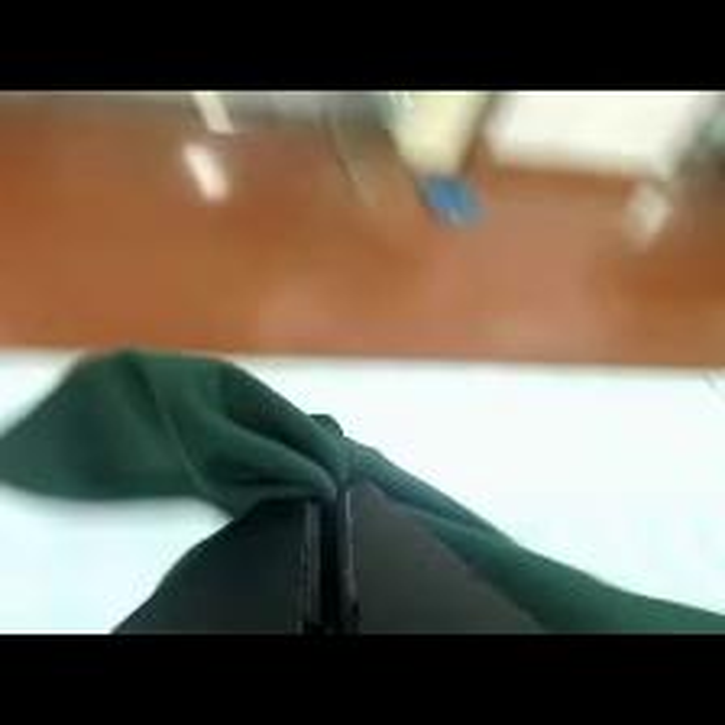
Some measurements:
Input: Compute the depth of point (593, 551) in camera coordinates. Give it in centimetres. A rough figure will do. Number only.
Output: 81
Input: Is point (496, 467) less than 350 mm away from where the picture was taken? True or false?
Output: false
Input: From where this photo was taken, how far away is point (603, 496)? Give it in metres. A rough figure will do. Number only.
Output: 0.86
